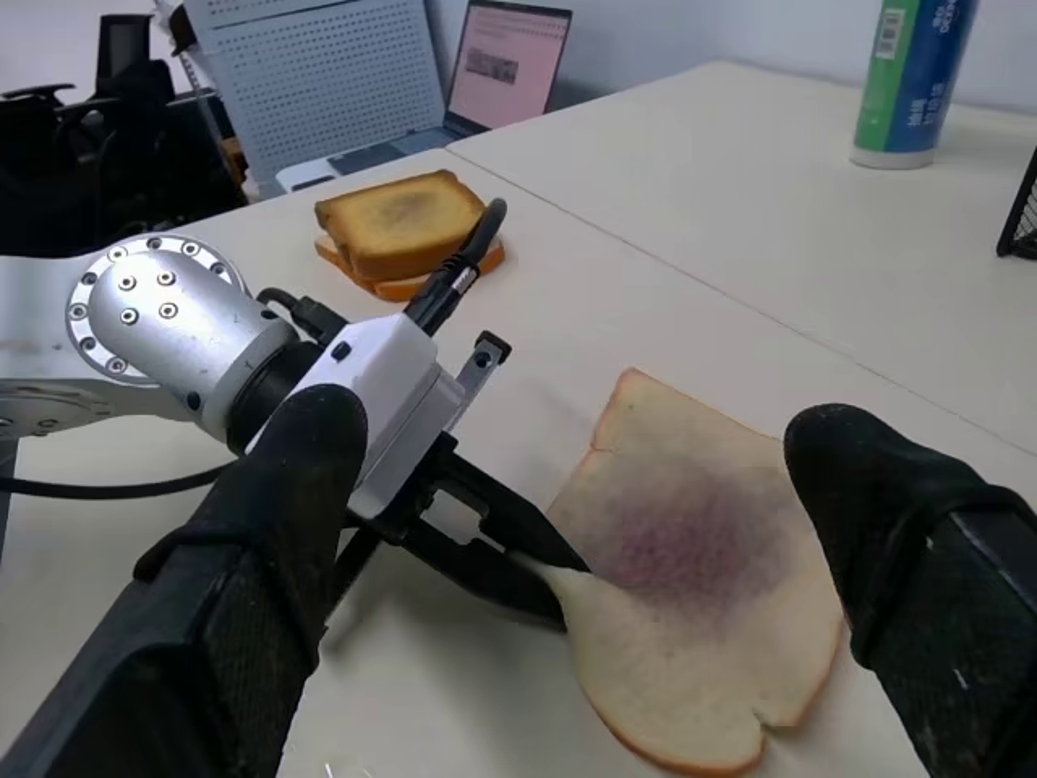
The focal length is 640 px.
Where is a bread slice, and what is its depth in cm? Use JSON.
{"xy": [699, 610], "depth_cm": 20.9}
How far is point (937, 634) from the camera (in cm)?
6.8
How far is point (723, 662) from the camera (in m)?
0.195
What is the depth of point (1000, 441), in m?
0.262
